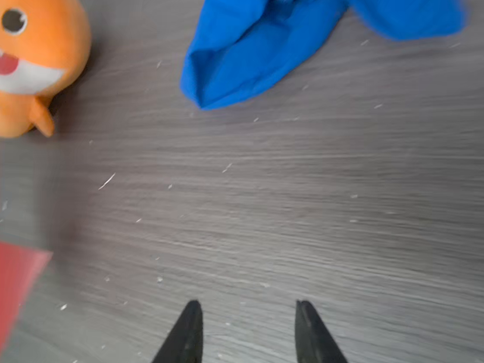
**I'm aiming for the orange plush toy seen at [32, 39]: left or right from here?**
left

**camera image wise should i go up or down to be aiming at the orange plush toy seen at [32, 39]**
up

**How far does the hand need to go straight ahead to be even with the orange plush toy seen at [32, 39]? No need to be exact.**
around 0.24 m

